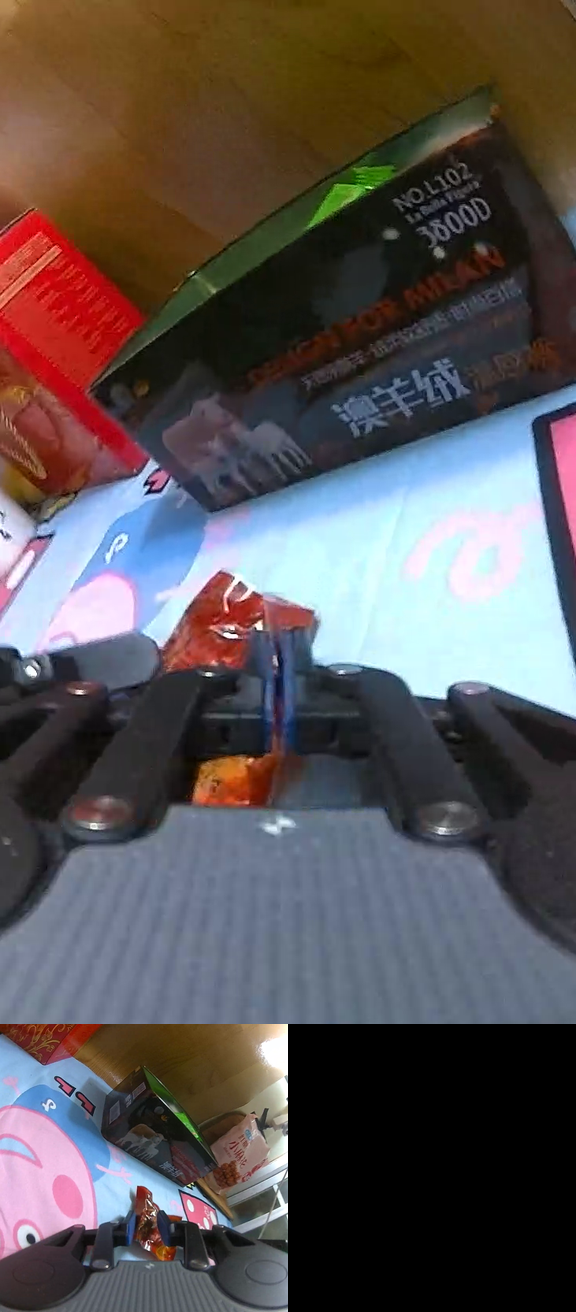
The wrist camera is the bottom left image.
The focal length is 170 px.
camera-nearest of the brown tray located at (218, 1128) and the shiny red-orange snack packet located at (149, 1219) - The shiny red-orange snack packet.
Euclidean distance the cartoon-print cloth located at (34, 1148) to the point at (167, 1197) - 20 centimetres.
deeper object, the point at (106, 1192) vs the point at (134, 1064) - The point at (134, 1064).
